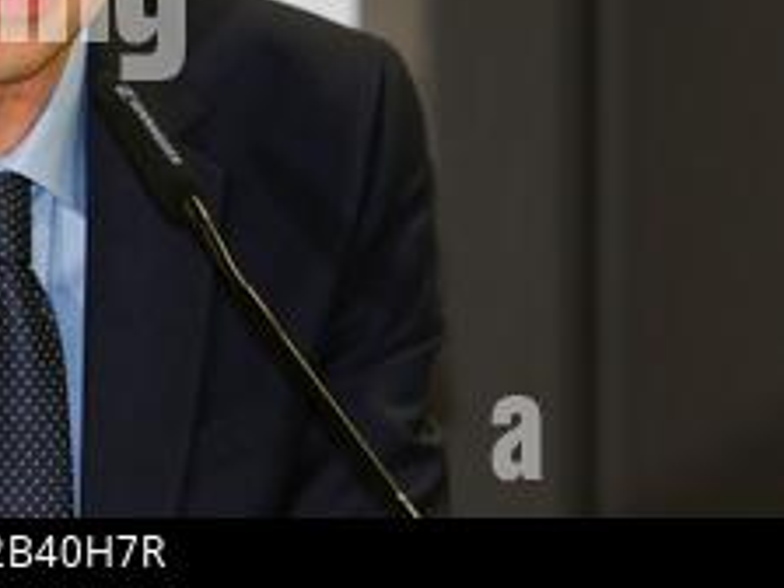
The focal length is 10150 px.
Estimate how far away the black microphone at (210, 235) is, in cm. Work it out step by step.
Edges: (99, 73), (398, 517)
Physical span across the line of sight: about 19.7 cm
Span in the image = sqrt((398 - 99)^2 + (517 - 73)^2) = 535 px
Distance = focal length * physical span / span in the image = 10150 * 19.7 / 535 = 373.7 cm
